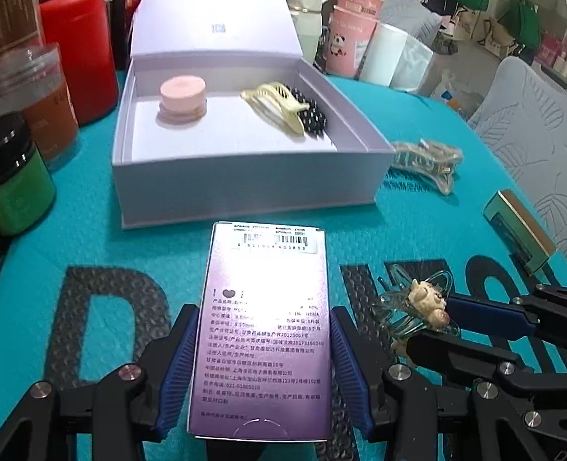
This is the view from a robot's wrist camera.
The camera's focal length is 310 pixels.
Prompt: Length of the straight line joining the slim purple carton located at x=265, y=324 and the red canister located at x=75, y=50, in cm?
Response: 31.4

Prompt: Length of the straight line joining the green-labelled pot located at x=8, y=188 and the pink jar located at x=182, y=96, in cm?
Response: 19.2

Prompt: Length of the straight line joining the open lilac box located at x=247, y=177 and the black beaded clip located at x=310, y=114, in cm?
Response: 15.8

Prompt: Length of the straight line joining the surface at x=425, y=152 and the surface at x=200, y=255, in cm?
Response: 26.3

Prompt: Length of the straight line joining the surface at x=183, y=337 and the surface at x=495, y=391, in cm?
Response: 9.9

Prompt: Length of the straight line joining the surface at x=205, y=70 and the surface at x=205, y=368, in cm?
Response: 35.5

